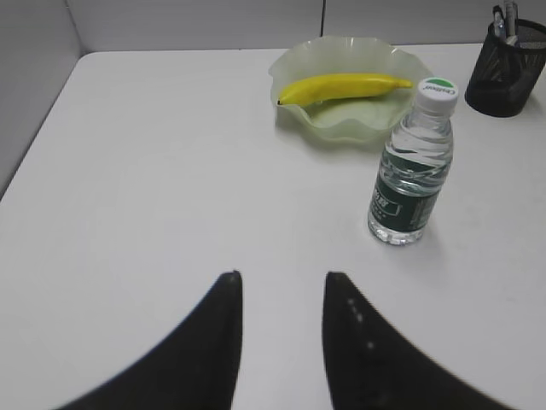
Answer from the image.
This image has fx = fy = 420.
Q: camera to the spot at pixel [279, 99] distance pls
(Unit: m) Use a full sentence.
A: The camera is separated from the spot at pixel [279, 99] by 0.522 metres.
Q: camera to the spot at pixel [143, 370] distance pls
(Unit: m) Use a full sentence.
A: The camera is separated from the spot at pixel [143, 370] by 0.072 metres.
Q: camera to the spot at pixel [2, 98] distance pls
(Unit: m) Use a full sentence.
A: The camera is separated from the spot at pixel [2, 98] by 0.496 metres.
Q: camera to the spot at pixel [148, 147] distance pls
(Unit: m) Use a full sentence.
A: The camera is separated from the spot at pixel [148, 147] by 0.532 metres.
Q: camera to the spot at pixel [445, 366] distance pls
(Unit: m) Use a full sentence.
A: The camera is separated from the spot at pixel [445, 366] by 0.346 metres.
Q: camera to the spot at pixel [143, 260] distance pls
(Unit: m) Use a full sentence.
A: The camera is separated from the spot at pixel [143, 260] by 0.418 metres.
